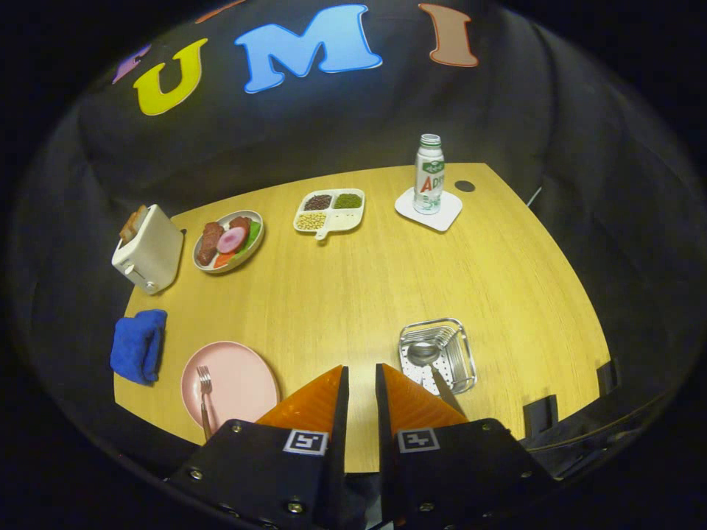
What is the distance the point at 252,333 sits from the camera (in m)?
0.372

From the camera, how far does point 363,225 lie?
50.5cm

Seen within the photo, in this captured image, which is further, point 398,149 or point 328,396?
point 398,149

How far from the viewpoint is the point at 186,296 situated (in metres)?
0.437

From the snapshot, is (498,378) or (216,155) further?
(216,155)

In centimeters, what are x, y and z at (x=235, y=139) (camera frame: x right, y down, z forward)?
(-34.2, -41.0, 52.0)

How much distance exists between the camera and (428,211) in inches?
18.86

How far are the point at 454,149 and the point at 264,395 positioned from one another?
848mm

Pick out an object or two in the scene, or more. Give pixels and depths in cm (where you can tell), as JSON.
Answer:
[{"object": "white coaster", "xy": [447, 213], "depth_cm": 48.1}, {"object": "spoon", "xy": [425, 355], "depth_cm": 30.8}, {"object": "white toaster", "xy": [148, 249]}, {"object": "wooden table", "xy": [359, 294], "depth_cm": 39.6}, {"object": "pink plate", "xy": [239, 383], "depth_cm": 30.6}, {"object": "wire cutlery holder", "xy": [454, 335]}]

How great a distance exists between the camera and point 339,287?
411 mm

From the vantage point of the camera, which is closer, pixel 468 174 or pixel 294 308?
pixel 294 308

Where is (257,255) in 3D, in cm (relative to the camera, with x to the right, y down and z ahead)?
(-21.3, -2.6, 49.6)

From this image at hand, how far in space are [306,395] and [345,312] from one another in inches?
10.95

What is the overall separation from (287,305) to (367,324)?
0.147 m

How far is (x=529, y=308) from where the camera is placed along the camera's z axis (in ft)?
1.044

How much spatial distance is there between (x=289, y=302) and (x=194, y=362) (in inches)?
9.07

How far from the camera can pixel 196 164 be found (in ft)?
1.820

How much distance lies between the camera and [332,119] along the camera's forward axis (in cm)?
51.9
